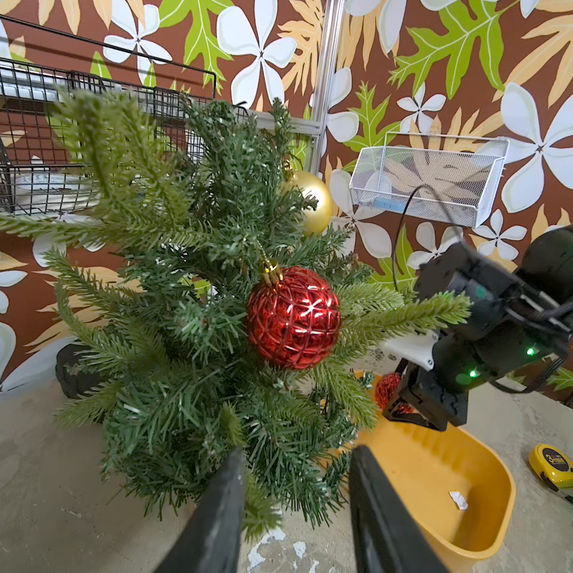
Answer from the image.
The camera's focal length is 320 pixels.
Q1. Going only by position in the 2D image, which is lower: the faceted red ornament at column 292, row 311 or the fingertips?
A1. the fingertips

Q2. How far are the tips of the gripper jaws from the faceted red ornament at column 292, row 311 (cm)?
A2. 7.6 cm

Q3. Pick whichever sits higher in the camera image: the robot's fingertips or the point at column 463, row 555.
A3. the robot's fingertips

